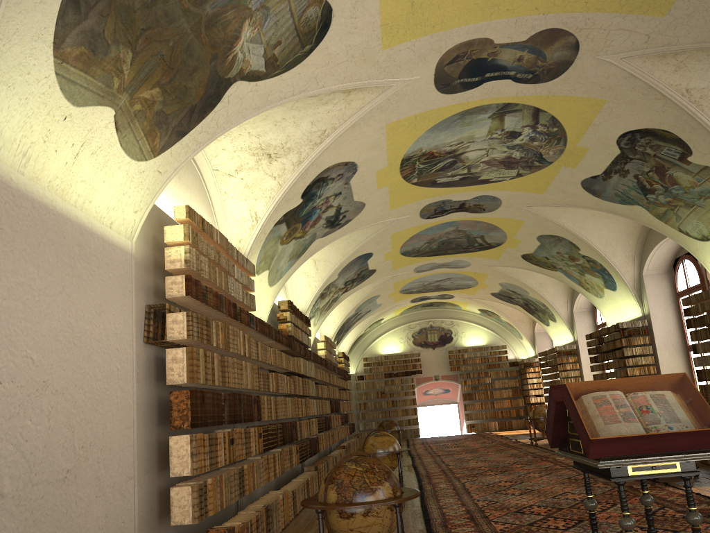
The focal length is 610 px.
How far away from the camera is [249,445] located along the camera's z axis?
33.8ft

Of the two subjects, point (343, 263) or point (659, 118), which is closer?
point (659, 118)

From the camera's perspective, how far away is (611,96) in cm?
1150

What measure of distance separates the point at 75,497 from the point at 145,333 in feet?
8.49

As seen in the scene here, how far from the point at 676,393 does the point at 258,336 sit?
832 cm

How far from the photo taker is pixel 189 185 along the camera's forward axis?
10.6 m

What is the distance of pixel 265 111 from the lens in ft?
30.0

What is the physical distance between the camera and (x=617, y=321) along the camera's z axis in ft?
70.9

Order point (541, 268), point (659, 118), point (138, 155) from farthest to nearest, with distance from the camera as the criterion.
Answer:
point (541, 268)
point (659, 118)
point (138, 155)

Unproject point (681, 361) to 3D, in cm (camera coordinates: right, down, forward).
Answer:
(993, 251, 1871)

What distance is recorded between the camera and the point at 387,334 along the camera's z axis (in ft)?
123

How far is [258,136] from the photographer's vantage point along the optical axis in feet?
35.8

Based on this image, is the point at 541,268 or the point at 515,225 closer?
the point at 515,225

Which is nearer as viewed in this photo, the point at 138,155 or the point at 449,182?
the point at 138,155

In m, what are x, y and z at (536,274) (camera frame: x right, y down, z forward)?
(7.68, -0.18, 26.03)

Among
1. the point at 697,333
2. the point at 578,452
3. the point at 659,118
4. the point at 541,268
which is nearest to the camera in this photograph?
the point at 578,452

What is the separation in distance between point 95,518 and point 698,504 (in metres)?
8.53

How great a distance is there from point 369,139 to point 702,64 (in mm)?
5913

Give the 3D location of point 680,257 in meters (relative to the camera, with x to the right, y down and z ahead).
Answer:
(9.82, -0.63, 18.54)

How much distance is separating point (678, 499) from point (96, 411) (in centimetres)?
894

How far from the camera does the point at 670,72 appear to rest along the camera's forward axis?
10.5 m

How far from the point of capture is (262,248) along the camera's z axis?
1294cm

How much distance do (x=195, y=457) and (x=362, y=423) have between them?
94.2 feet
